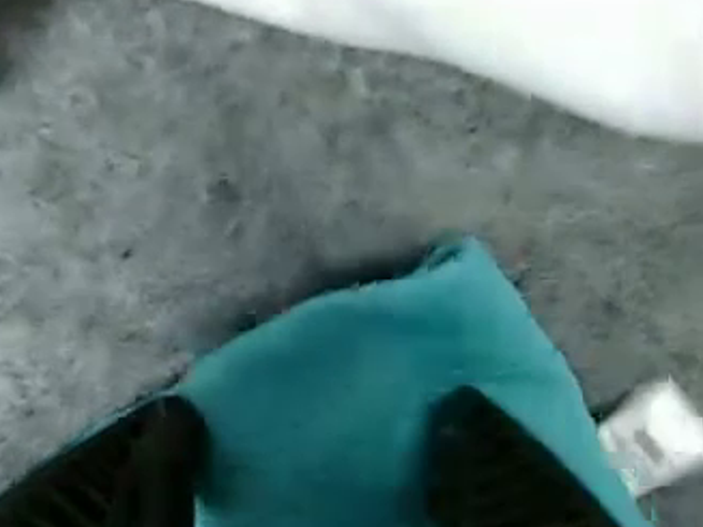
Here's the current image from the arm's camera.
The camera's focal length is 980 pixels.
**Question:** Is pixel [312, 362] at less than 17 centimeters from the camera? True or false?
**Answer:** true

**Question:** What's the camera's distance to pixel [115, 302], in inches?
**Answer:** 4.8

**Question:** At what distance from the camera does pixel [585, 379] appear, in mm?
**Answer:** 130

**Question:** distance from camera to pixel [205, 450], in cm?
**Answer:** 12.5

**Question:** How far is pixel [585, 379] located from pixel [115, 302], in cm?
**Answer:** 6.1

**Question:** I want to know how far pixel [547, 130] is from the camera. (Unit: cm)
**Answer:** 11.0

